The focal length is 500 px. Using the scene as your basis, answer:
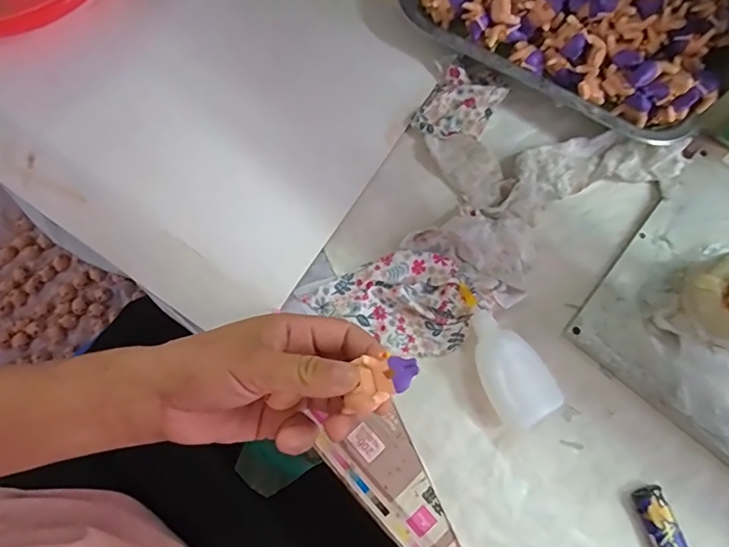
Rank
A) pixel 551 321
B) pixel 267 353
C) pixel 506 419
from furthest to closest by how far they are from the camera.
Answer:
1. pixel 551 321
2. pixel 506 419
3. pixel 267 353

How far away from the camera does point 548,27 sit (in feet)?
1.286

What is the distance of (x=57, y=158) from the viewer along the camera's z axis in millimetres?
387

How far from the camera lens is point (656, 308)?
14.67 inches

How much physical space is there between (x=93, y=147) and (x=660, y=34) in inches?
17.56

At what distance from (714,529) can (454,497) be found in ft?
0.592

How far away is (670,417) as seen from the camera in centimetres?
35.9

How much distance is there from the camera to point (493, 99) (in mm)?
405

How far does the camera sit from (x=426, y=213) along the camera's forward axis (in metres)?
0.398

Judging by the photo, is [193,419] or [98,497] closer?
[193,419]

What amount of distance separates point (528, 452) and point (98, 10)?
481 millimetres

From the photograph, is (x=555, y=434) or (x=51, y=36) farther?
(x=51, y=36)

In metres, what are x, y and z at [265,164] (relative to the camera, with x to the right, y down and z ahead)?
(-0.095, -0.104, 0.480)

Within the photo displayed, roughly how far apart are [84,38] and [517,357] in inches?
16.80

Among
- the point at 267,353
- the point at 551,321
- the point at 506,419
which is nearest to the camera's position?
the point at 267,353

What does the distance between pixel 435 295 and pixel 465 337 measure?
3.7 centimetres

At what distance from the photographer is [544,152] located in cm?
40.7

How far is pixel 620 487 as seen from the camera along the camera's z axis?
350mm

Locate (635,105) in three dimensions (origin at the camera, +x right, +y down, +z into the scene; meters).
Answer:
(0.210, -0.130, 0.394)

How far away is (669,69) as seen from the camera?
375 mm

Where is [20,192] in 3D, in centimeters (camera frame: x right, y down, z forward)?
(-27.5, -6.5, 39.8)

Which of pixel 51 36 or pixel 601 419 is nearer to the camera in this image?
pixel 601 419

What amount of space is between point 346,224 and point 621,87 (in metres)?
0.236
